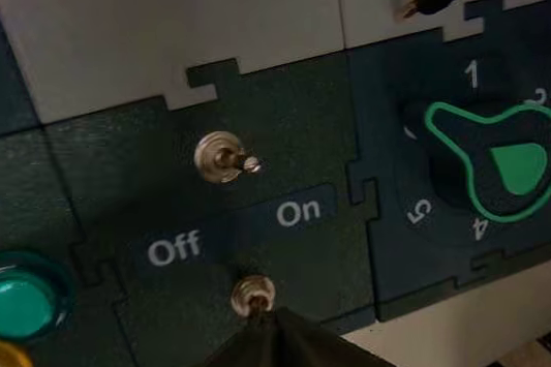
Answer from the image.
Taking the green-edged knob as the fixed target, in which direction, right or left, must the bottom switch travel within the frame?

right

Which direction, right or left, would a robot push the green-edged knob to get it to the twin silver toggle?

left

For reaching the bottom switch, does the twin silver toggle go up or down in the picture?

down

